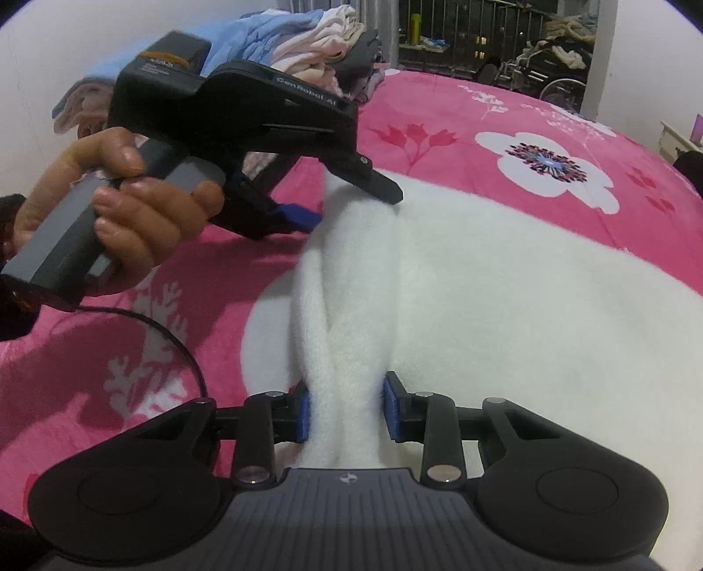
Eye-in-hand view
How long would a straight line from the pink flower-printed bedspread at (440, 115) to the fluffy white fleece garment at (504, 308) be (inches)? Digits only. 16.4
Determine whether pixel (85, 225) is located at a distance greater than 7 inches from the camera. Answer yes or no. No.
Could you estimate how far pixel (190, 307) is from the camera (inches)? Digits only. 7.7
Compute the depth of the pink flower-printed bedspread at (440, 115) in camera coordinates. Answer in inches. Digits only. 17.5
How much deeper does pixel (194, 353) sit in the image than pixel (457, 427) (inches)? Digits only. 3.9
How far back from the lens is the fluffy white fleece garment at (504, 308) (inches)? Digits only. 6.2
Let me know the depth of pixel (98, 405). Answer in inches. Digits only. 5.8
Please estimate how far pixel (194, 353) lies from pixel (85, 225). Answer in inches. Digits only. 4.0
